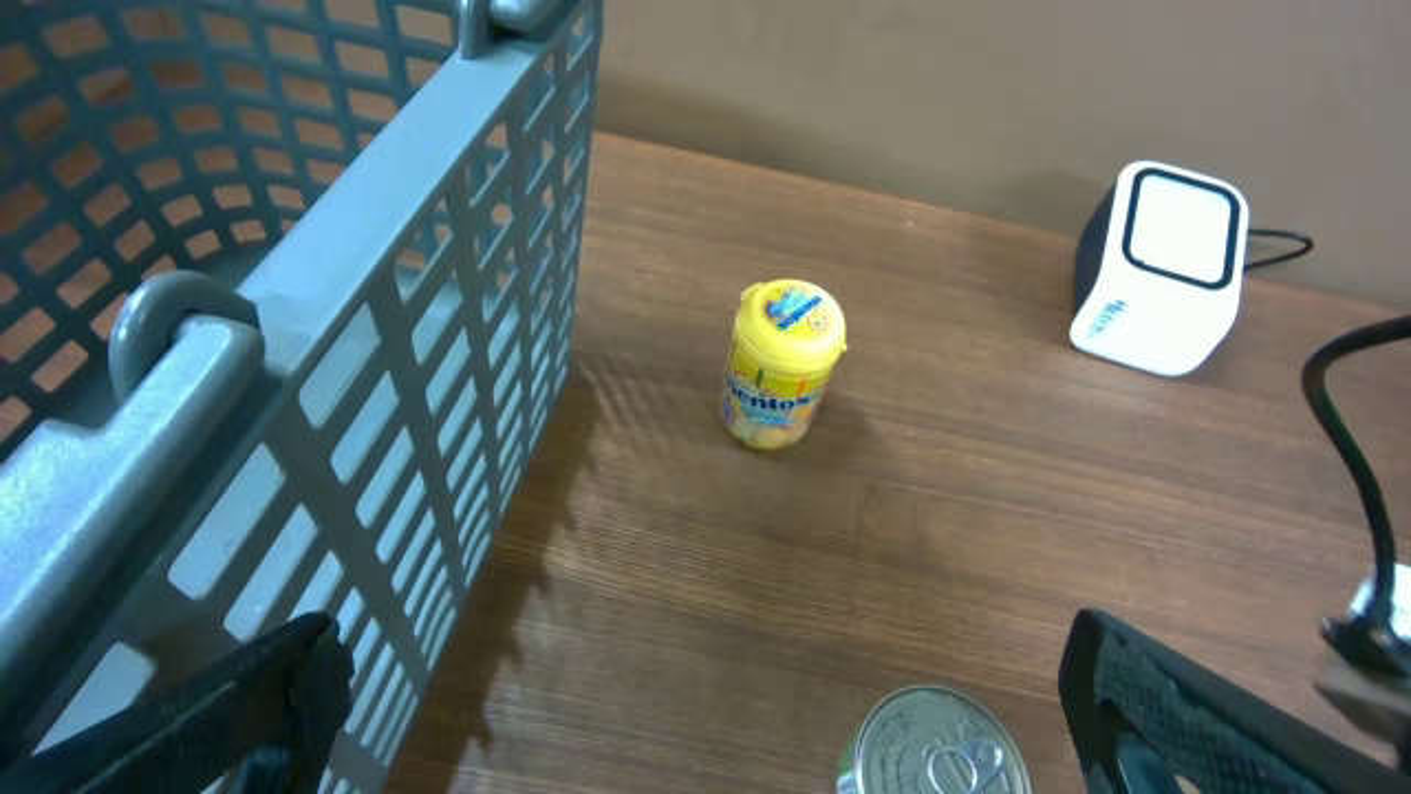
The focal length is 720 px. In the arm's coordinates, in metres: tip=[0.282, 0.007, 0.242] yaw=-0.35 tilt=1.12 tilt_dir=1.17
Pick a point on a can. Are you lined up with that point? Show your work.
Can: pixel (933, 746)
Where the gripper would land, going straight down: below the picture
Offset right in the picture ≈ 0.123 m
Offset up in the picture ≈ 0.039 m
Picture right, in the arm's axes = (cos(yaw), sin(yaw)) = (cos(-0.35), sin(-0.35)) = (0.939, -0.343)
Picture up, in the arm's axes = (-sin(yaw), cos(yaw)) = (0.343, 0.939)
Move = offset right * picture right + offset up * picture up = 0.123 * (0.939, -0.343) + 0.039 * (0.343, 0.939) = (0.129, -0.006) m
New position = tip + move = (0.282, 0.007) + (0.129, -0.006) = (0.411, 0.001) m
Length of the move = sqrt(0.129^2 + (-0.006)^2) = 0.129 m
Lined up (within 0.02 m)? 0.129 >= 0.02, so no
